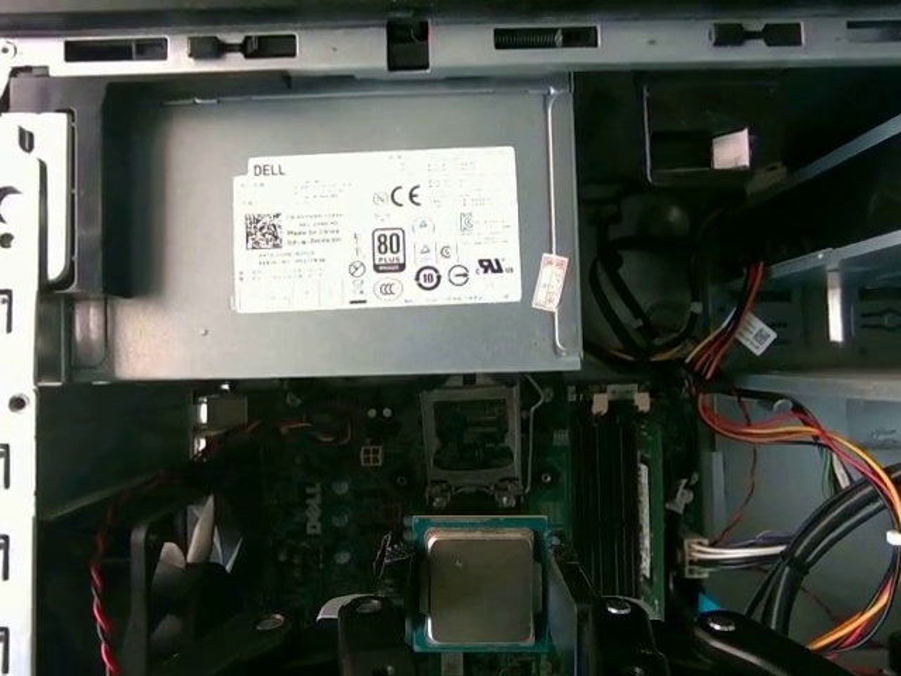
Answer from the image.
If this photo were converted to a disparity image with closer points shown lighter, which would be lighter, the grey power supply or the socket?
=> the grey power supply
After rotating the frame by 180°, which direction from the grey power supply, right or left, would you look to find the cpu?
=> left
If someone meant to list the cpu and the grey power supply from right to left but mistakenly went left to right, which would they name first, the cpu or the grey power supply?
=> the grey power supply
Would `dist(the grey power supply) < dist(the socket)` evaluate to true, with dist measured from the camera?
=> yes
